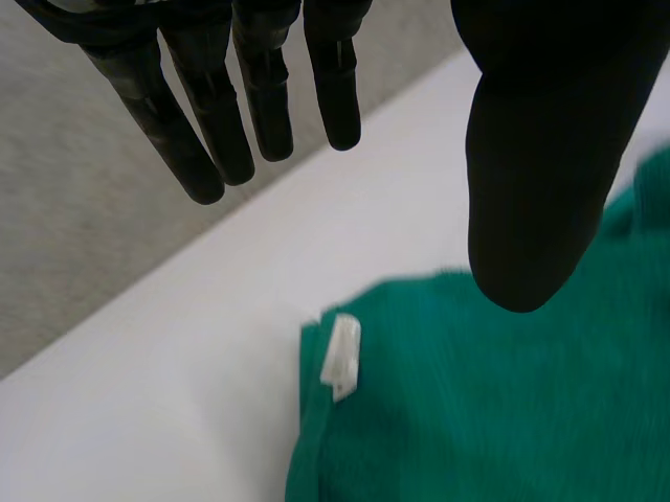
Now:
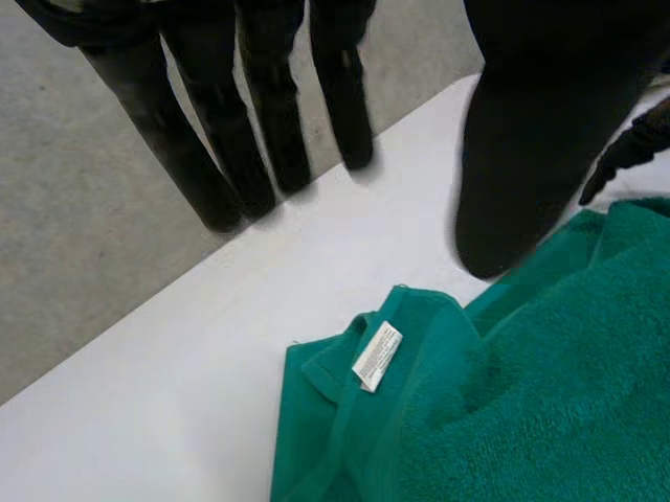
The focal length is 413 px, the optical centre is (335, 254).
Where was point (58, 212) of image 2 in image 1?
[33, 176]
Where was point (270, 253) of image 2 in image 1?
[278, 222]
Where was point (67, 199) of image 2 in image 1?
[44, 160]
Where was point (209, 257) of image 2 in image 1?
[210, 231]
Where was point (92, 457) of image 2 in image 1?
[69, 457]
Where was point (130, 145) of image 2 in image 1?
[115, 100]
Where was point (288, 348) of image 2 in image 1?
[301, 324]
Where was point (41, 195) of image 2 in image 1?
[12, 155]
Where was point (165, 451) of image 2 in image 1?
[153, 450]
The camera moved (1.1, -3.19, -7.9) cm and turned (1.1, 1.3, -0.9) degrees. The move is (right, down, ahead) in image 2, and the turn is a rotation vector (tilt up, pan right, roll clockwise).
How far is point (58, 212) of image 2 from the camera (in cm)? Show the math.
In image 1: (33, 176)
Lens distortion: small
Corrected for the turn = (33, 176) rotated by (-1.1, -1.3, 0.9) degrees = (21, 178)
Shift in x = 21 - 58 = -37 px
Pixels from centre = 21 - 335 = -314 px
Depth = (focal length * move right - pixels from centre * move ahead) / shift = (413 * 1.1 - (-314) * (-7.9)) / (-37) = (454.3 - 2480.6) / (-37) = -2026.3 / (-37) = 54.8 cm
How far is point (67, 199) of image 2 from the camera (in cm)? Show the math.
In image 1: (44, 160)
Lens distortion: small
Corrected for the turn = (44, 160) rotated by (-1.1, -1.3, 0.9) degrees = (33, 162)
Shift in y = 162 - 199 = -37 px
Pixels from centre = 162 - 254 = -92 px
Depth = (focal length * move down - pixels from centre * move ahead) / shift = (413 * (-3.19) - (-92) * (-7.9)) / (-37) = (-1317.47 - 726.8) / (-37) = -2044.27 / (-37) = 55.3 cm
